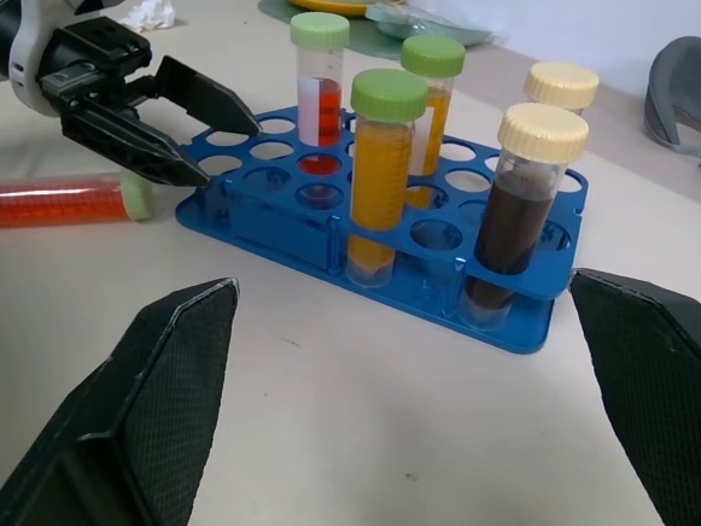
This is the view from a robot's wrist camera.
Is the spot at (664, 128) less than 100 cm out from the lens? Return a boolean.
true
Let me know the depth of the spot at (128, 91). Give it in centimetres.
Estimated at 28.2 cm.
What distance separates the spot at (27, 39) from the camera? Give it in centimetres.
It's about 24.5 cm away.
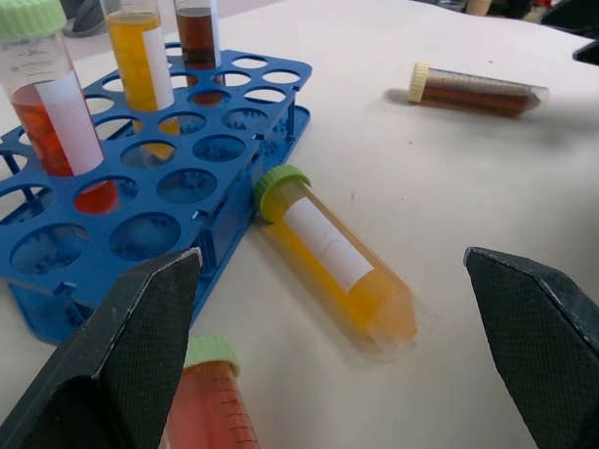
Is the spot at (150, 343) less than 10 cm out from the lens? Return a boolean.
true
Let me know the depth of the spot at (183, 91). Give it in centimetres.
Estimated at 26.1 cm.
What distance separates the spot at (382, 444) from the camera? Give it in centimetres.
It's about 14.0 cm away.
